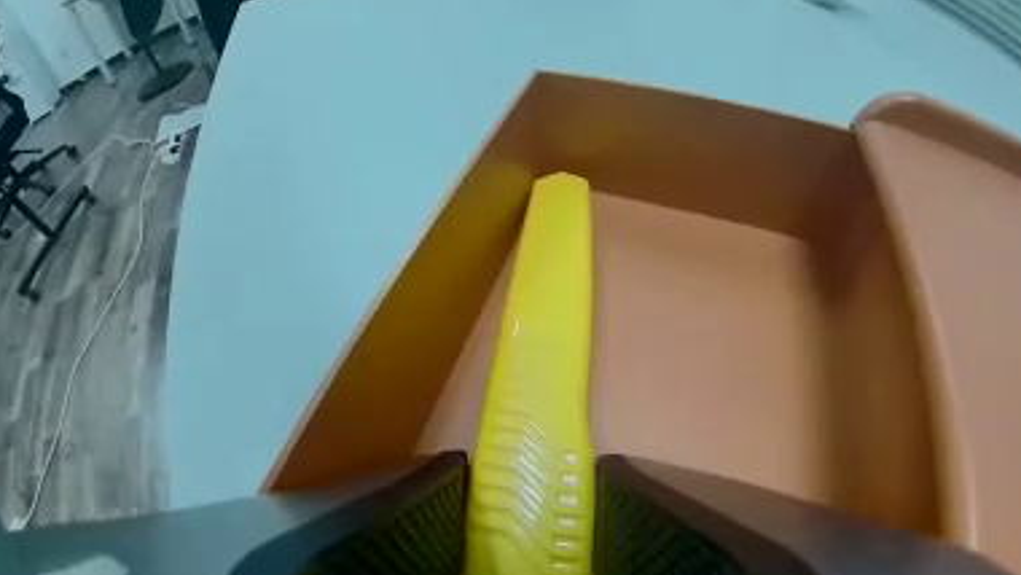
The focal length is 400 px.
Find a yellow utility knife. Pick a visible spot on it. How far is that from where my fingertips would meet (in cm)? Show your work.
Where the fingertips would meet: at (517, 452), depth ~ 10.7 cm
Yellow utility knife: at (536, 385), depth ~ 10.9 cm
Forward = object depth - fingertip depth = 10.9 - 10.7 = 0.2 cm
Right of the fingertips ~ 0.5 cm
Down from the fingertips ~ -1.9 cm
Total distance = sqrt(forward**2 + right**2 + down**2) = sqrt(0.2**2 + 0.5**2 + (-1.9)**2) = 2.0 cm
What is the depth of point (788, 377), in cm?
12.7
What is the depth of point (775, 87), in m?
0.243
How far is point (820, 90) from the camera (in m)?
0.245
